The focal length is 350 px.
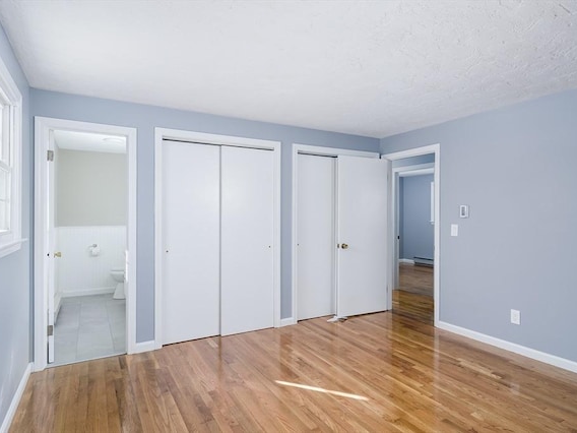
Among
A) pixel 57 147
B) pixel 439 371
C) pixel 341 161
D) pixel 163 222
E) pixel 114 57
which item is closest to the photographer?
pixel 114 57

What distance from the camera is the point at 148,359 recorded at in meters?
3.32

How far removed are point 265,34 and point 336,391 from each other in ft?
8.32

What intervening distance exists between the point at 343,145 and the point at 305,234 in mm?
1309

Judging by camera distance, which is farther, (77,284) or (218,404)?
(77,284)

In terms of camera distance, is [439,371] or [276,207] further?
[276,207]

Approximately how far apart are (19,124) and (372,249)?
398cm

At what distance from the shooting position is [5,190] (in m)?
2.47

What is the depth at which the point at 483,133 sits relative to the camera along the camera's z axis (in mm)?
3751

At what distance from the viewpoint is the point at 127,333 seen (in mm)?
3465

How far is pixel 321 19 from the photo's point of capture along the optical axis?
1985 millimetres

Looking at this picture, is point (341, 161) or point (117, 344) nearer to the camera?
point (117, 344)

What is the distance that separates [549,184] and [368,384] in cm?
243

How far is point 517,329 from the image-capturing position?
3.43 metres

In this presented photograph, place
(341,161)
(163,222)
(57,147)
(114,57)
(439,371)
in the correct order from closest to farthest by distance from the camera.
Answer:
(114,57) < (439,371) < (163,222) < (341,161) < (57,147)

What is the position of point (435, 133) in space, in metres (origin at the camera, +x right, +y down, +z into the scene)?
(1.79, -1.01, 4.28)

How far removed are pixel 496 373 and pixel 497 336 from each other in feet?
2.47

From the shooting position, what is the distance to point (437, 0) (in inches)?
70.8

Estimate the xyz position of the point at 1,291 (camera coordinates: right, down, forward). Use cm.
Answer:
(-170, 44, 212)

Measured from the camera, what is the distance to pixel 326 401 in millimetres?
2531

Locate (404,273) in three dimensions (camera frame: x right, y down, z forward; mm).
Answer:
(2603, 1283, 7874)

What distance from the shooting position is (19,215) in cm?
268

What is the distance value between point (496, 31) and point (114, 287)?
20.4 feet
